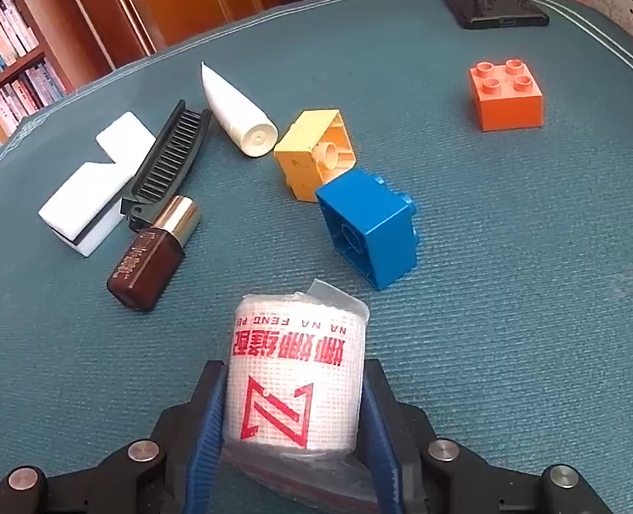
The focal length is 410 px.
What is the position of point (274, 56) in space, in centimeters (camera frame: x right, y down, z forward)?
(-3.4, -17.2, 32.5)

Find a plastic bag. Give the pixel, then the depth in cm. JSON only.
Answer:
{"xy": [316, 484], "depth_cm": 8.8}

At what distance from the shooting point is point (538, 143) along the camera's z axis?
166 millimetres

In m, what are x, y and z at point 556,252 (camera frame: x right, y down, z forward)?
(0.086, -0.002, 0.130)

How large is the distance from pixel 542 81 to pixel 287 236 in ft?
0.574

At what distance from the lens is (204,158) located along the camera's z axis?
0.240m

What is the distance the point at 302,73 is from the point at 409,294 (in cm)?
21.2

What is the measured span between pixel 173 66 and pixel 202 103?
152 millimetres

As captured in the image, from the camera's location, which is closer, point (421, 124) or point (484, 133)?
point (484, 133)

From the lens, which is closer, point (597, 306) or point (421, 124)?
point (597, 306)

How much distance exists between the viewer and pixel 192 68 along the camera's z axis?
1.228ft

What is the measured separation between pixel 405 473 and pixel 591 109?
0.205m

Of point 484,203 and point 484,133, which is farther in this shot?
point 484,133

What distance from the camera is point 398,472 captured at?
2.75 inches

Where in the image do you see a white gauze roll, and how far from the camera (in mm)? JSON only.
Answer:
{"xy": [296, 383], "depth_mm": 89}

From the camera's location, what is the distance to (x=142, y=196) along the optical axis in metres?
0.201

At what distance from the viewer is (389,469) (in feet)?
0.236

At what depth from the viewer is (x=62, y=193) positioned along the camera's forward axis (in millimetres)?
220

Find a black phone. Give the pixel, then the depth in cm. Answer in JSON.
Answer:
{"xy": [491, 1], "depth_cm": 28.6}

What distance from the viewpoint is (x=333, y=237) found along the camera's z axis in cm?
15.8

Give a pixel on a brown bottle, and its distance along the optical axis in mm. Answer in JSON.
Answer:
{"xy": [152, 255], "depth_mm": 168}
